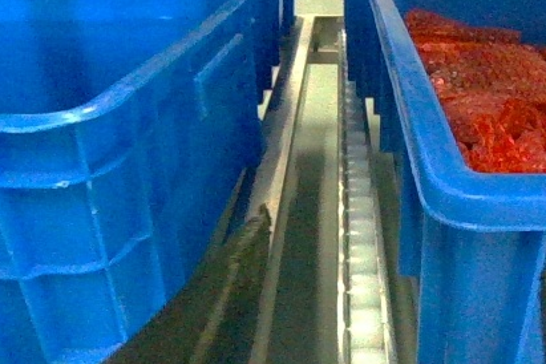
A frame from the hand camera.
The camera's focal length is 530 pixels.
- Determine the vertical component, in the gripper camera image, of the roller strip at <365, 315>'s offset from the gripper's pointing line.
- 235 mm down.
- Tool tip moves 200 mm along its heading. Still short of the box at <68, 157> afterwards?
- No.
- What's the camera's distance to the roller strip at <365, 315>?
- 368 mm.
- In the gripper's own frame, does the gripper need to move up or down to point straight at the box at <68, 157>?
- Down.
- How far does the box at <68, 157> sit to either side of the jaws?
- 128 mm left.
